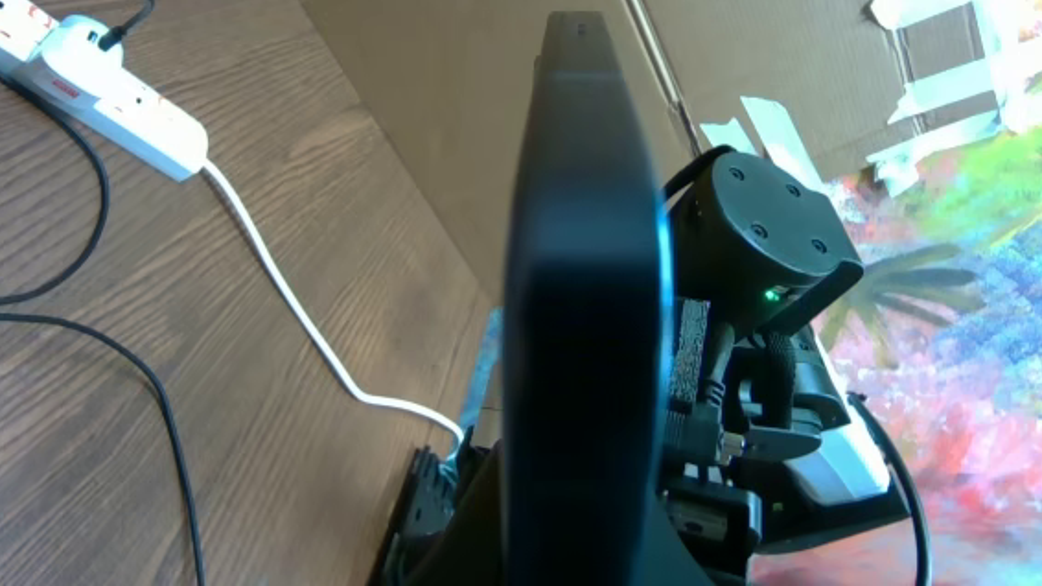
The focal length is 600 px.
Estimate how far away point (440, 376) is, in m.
0.851
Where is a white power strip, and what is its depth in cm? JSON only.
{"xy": [41, 50], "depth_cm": 44.0}
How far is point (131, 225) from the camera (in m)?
0.504
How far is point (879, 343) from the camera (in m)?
1.095
